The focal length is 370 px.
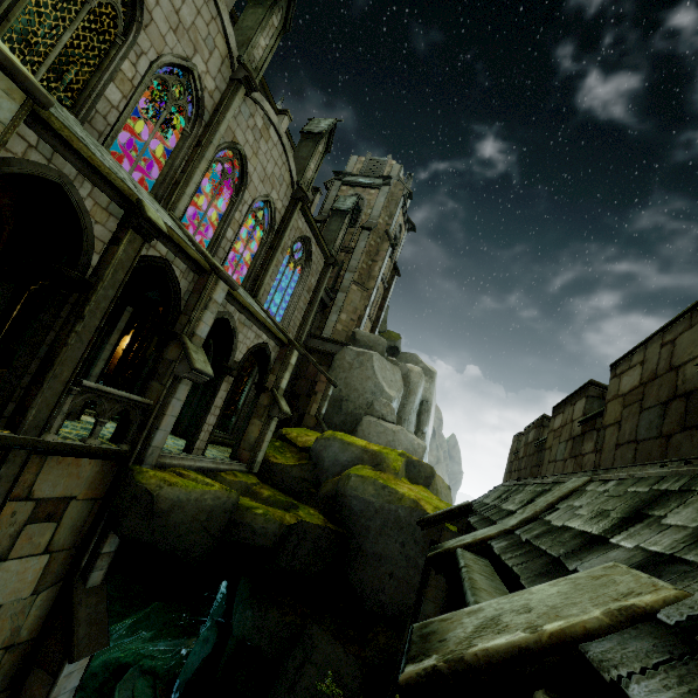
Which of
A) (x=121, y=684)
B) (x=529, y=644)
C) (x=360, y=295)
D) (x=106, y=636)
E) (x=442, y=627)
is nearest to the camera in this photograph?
(x=529, y=644)

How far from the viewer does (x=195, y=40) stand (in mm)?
12186

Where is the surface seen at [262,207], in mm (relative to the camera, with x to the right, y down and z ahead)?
(-4098, -6632, 17722)

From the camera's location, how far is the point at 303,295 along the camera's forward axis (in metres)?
23.2

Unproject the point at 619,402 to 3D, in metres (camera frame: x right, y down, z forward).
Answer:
(4.03, 0.81, 5.64)

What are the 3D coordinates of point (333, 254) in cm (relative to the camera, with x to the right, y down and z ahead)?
(-104, -619, 2475)

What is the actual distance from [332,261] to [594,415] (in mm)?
20045

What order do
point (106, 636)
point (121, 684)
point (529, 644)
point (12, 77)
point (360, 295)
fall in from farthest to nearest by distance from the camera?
point (360, 295), point (121, 684), point (106, 636), point (12, 77), point (529, 644)

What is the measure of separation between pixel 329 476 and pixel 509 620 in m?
14.2

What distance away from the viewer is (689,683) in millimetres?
1259

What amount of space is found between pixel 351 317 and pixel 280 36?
15.9 metres

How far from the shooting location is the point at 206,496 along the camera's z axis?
9.91 m

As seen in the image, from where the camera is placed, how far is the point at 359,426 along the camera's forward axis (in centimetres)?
2147

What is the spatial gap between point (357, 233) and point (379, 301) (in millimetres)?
5923

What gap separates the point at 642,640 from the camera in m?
1.59

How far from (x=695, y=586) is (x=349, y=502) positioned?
1262 centimetres

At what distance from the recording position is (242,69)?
1378 cm

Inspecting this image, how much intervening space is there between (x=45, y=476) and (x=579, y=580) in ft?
31.3

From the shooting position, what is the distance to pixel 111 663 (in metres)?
15.0

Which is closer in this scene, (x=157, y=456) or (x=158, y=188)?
(x=157, y=456)

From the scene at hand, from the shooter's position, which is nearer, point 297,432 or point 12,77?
point 12,77

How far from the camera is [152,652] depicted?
1555 cm
